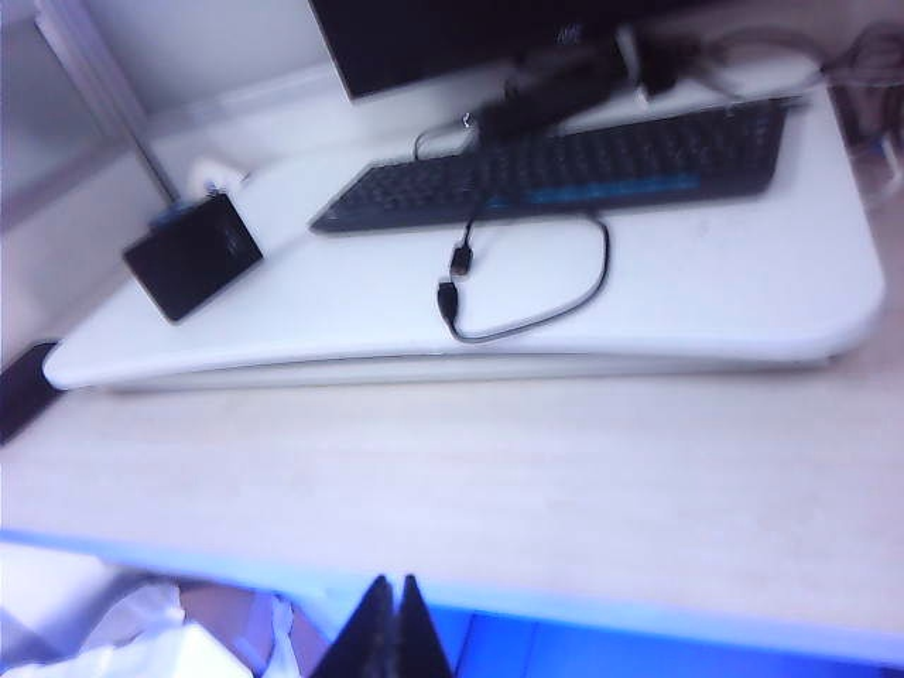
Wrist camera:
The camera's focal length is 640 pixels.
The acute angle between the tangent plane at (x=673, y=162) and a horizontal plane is 1°.
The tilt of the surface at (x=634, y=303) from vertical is 89°.
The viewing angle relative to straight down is 56°.
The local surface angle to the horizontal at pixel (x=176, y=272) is 88°.
